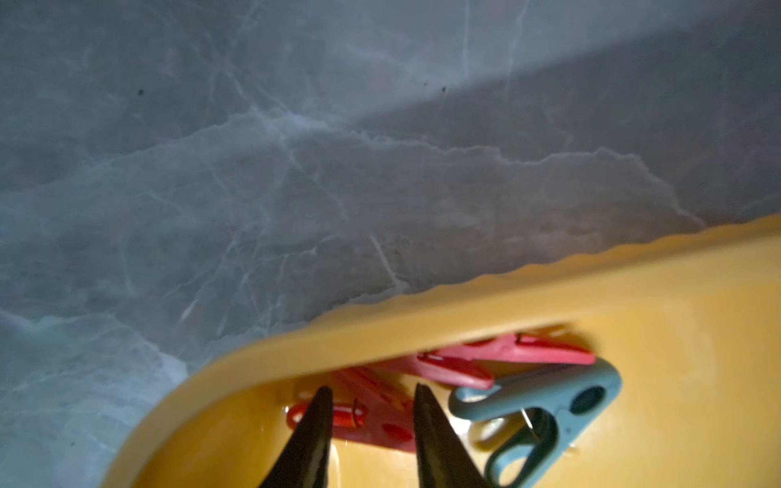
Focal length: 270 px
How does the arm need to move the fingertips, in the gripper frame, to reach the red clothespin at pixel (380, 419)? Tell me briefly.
0.001 m to the right, 0.006 m down and 0.003 m back from the fingertips.
